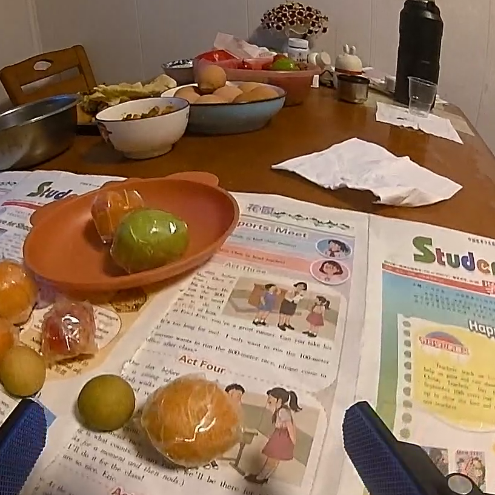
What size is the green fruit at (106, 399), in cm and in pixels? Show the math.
Actual size ~ 2.6 cm
Edges: (106, 374), (106, 431)
Apparent size = 431 - 374 = 57 px
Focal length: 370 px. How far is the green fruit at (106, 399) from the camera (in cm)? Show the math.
Depth = focal length * actual size / apparent size = 370 * 2.6 / 57 = 16.9 cm
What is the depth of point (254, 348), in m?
0.200
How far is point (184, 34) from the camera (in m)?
1.023
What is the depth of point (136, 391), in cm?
18.5
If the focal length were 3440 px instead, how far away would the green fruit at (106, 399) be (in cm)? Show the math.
Depth = focal length * actual size / apparent size = 3440 * 2.6 / 57 = 156.9 cm
